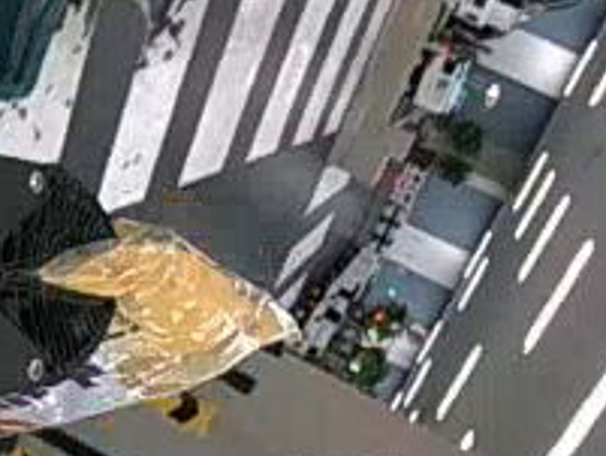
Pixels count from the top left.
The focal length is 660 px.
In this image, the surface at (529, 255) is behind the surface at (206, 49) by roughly five hundred eighty centimetres.
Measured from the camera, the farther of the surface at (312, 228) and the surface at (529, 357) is the surface at (312, 228).
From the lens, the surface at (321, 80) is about five hundred two centimetres away.
